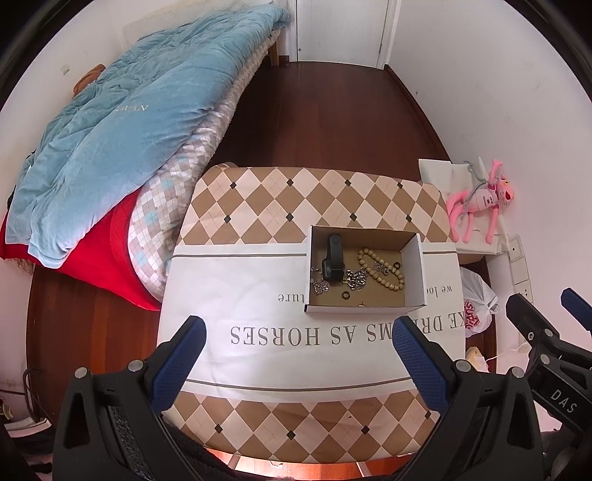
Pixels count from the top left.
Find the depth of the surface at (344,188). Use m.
approximately 0.452 meters
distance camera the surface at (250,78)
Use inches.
approximately 32.1 inches
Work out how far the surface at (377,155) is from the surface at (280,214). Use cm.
approximately 94.9 centimeters
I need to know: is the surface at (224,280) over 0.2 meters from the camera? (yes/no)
yes
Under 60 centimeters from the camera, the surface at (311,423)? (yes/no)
yes
